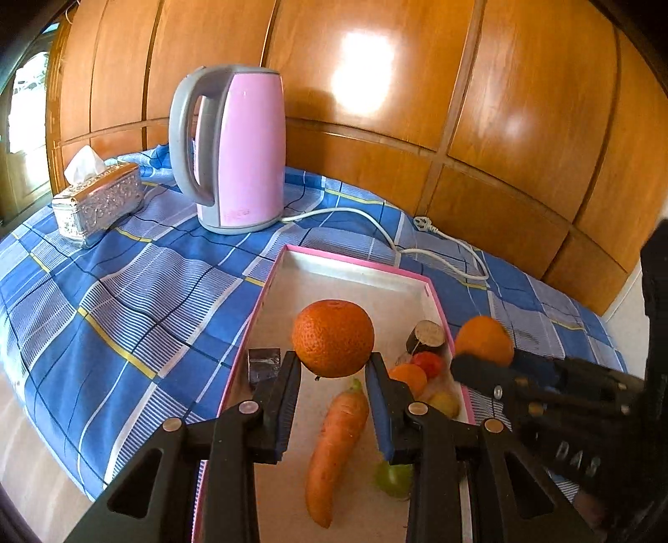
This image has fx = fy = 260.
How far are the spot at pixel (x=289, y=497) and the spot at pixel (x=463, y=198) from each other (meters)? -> Approximately 0.550 meters.
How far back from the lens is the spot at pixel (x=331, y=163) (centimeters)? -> Approximately 47.4 centimeters.
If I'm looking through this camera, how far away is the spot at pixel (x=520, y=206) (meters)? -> Approximately 0.422 meters.
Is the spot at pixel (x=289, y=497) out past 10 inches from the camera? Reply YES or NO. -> NO.
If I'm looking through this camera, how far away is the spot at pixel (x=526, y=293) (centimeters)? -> Approximately 39.4 centimeters.
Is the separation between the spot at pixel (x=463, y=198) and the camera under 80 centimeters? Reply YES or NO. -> YES.
